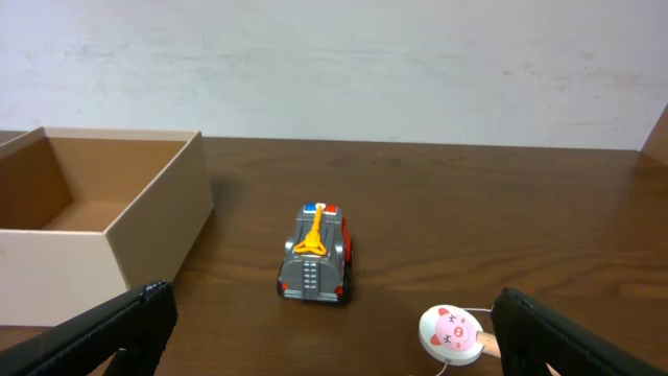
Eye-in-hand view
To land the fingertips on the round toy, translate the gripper 9.1 centimeters to the right, 14.1 centimeters down and 12.0 centimeters forward.
